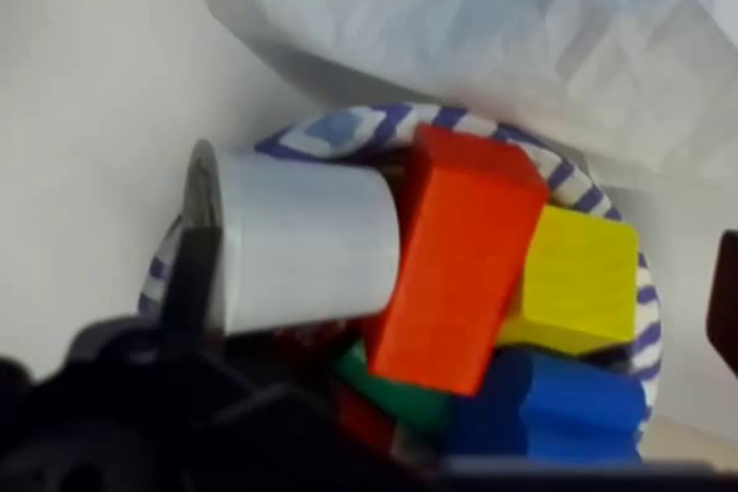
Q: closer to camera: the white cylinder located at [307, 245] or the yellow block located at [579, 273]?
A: Going with the white cylinder.
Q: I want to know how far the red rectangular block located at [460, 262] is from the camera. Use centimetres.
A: The camera is 21.2 centimetres from the red rectangular block located at [460, 262].
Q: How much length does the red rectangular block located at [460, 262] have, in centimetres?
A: I make the red rectangular block located at [460, 262] about 6.2 centimetres.
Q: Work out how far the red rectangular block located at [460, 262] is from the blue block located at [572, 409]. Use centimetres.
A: Somewhere around 4.9 centimetres.
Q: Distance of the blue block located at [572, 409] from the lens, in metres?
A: The depth is 0.223 metres.
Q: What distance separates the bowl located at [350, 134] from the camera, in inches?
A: Maybe 8.8 inches.
